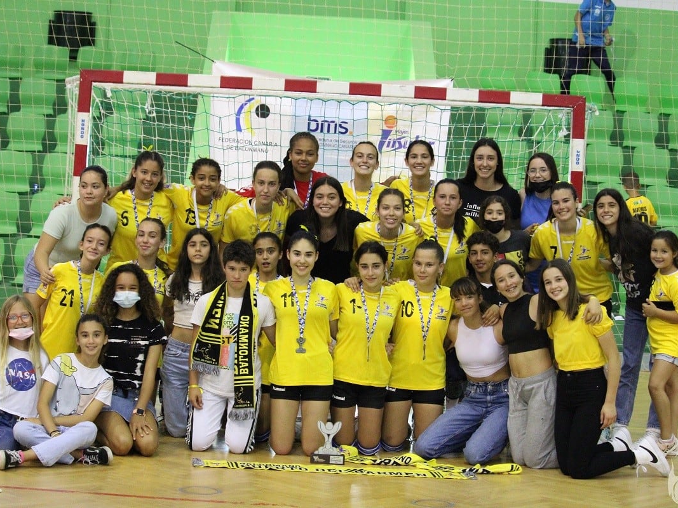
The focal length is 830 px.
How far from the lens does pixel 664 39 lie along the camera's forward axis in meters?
11.2

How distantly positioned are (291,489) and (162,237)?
6.69ft

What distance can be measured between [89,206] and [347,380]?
200cm

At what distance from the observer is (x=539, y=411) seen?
15.9ft

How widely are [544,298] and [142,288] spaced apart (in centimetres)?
240

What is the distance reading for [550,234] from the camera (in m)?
5.50

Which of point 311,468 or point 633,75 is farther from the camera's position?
point 633,75

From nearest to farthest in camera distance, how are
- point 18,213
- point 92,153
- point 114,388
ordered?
point 114,388 → point 92,153 → point 18,213

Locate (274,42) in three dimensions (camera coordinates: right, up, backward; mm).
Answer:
(-854, 2810, -11032)

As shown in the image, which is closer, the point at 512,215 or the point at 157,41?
the point at 512,215

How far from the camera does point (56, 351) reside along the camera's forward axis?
5.08 m

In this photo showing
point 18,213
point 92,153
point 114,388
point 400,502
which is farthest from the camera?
point 18,213

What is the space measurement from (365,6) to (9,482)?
863 cm

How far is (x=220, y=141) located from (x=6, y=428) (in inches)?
195

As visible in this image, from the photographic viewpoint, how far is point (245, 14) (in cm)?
1104

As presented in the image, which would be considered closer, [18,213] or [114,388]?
[114,388]

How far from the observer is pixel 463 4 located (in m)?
11.0

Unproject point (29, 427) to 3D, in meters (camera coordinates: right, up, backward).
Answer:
(-1.66, -0.93, -4.45)

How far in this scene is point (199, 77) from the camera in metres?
6.45

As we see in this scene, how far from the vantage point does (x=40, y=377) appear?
4.66 m

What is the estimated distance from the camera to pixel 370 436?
5092 mm

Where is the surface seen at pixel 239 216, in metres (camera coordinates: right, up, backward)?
(-0.68, 0.26, -5.65)

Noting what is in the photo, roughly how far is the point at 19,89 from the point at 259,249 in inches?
276
